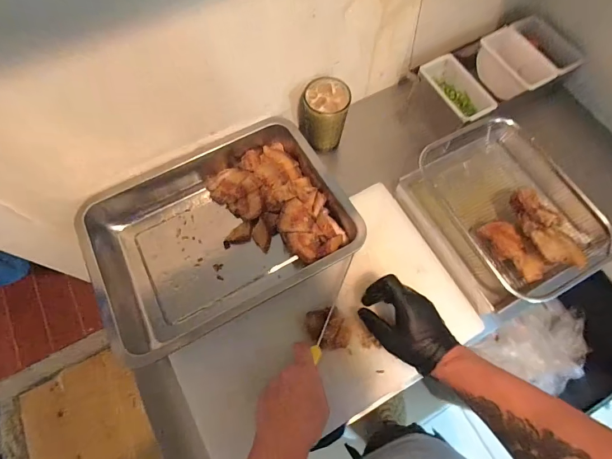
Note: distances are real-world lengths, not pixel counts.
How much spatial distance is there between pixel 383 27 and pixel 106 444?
1.453m

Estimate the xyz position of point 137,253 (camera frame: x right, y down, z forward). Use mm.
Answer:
(-279, 39, 576)

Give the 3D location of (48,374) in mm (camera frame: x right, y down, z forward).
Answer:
(-835, 469, 1131)

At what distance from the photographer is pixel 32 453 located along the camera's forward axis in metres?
1.037

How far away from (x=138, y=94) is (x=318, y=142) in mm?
298

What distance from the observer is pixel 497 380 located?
0.378m

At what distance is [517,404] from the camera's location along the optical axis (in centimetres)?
35.2

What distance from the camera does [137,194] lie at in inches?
23.80

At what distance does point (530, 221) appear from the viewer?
1.741 feet

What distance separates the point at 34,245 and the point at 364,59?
2.049ft

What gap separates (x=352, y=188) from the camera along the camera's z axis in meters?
0.754

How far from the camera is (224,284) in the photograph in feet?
1.860

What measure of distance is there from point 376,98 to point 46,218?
2.083 feet

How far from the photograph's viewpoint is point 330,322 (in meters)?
0.511

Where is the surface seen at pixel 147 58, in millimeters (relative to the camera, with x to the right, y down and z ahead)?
(-236, -255, 520)

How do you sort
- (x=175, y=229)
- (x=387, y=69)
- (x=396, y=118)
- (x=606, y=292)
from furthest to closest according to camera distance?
(x=606, y=292) > (x=396, y=118) > (x=387, y=69) > (x=175, y=229)

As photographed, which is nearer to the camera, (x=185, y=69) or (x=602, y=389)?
(x=185, y=69)

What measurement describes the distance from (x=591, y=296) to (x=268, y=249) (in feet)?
2.743

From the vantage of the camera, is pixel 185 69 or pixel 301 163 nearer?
pixel 185 69

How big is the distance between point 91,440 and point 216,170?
109.2 cm

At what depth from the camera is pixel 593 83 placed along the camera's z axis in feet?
2.584

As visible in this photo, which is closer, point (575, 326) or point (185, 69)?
point (185, 69)

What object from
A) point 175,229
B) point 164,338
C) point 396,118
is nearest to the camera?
point 164,338
